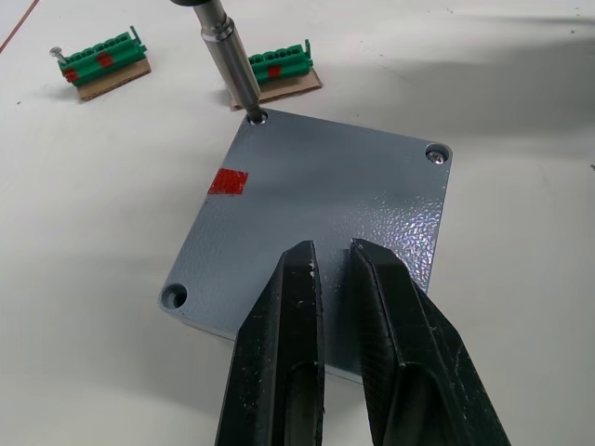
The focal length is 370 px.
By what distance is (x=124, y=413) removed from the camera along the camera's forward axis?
0.466ft

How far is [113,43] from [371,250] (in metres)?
0.212

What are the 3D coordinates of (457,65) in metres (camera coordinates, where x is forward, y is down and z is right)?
(0.218, -0.094, 0.095)

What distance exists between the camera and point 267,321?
6.8 cm

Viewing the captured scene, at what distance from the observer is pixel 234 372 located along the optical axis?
61 millimetres

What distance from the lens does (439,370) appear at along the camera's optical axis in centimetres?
5.9

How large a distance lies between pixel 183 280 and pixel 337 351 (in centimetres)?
4.6

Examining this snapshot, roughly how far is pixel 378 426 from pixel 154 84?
0.746 ft

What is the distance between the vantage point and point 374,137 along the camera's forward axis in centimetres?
12.1

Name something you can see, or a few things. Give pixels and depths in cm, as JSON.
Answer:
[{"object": "screw", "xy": [434, 154], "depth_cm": 12.0}, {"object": "lid", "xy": [316, 213], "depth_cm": 10.8}]

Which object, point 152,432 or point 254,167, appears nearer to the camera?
point 254,167

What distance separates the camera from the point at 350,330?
89 mm

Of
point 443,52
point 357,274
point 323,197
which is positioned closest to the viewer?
point 357,274

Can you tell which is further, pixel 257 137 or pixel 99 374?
pixel 99 374

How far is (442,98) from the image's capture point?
0.209 m

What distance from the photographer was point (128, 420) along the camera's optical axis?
0.141 metres

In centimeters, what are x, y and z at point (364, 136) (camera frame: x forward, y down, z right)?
(12.2, -2.8, 2.2)

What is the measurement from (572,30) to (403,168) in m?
0.205
